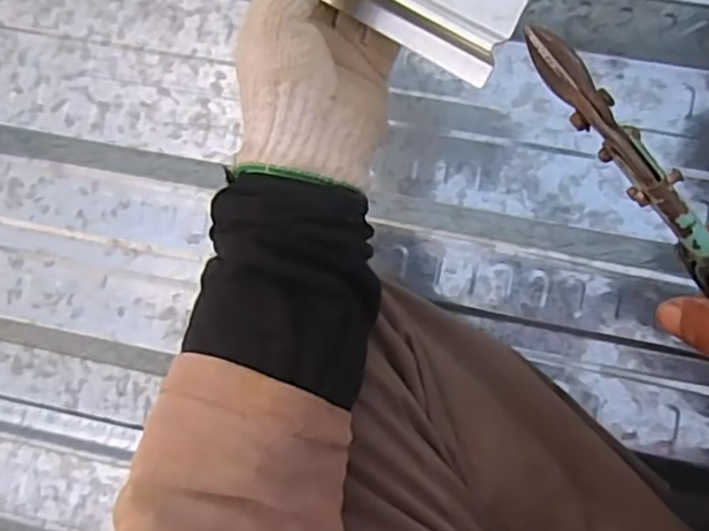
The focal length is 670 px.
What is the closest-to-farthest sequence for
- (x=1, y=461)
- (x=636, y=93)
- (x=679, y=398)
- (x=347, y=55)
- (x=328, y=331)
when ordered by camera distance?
1. (x=328, y=331)
2. (x=347, y=55)
3. (x=679, y=398)
4. (x=636, y=93)
5. (x=1, y=461)

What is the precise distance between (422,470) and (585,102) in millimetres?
221

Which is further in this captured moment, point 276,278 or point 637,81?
point 637,81

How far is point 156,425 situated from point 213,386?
0.117 feet

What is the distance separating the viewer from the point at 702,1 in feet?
1.482

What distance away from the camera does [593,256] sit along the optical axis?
470 mm

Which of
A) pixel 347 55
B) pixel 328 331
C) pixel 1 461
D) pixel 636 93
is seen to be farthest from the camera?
pixel 1 461

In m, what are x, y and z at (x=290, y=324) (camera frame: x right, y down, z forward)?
(-0.028, 0.027, 0.317)

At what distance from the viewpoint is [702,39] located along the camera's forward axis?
472 millimetres

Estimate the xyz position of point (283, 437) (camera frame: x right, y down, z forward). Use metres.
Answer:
(-0.028, 0.071, 0.290)

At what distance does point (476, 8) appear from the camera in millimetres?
346

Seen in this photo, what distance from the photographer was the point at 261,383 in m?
0.295

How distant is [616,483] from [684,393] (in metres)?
0.083

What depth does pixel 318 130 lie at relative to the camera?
13.71 inches

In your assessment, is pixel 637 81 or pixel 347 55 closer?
pixel 347 55

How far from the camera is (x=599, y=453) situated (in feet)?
1.414

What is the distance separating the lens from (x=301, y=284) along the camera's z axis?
320 millimetres

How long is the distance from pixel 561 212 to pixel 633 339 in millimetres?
117

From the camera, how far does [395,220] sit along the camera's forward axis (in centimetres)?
50.6

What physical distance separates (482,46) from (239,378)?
0.201 m

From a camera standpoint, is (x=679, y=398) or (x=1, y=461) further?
(x=1, y=461)

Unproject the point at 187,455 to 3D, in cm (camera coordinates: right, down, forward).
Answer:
(-6.8, 7.9, 29.7)

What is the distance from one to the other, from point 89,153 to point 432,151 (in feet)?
0.950
